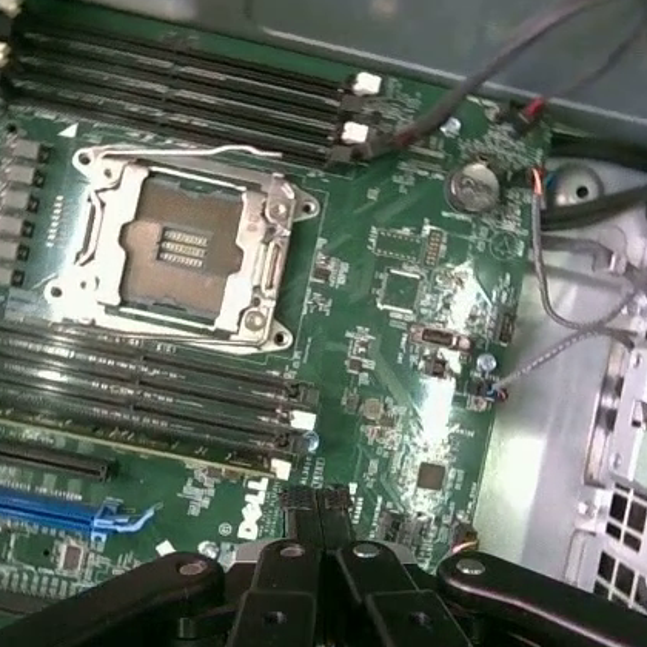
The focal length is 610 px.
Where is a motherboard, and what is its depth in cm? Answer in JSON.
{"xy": [122, 299], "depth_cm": 24.8}
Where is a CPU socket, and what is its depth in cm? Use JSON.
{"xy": [184, 250], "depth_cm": 25.1}
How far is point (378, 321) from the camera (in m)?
0.26
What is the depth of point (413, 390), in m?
0.26
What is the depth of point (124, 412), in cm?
25.0
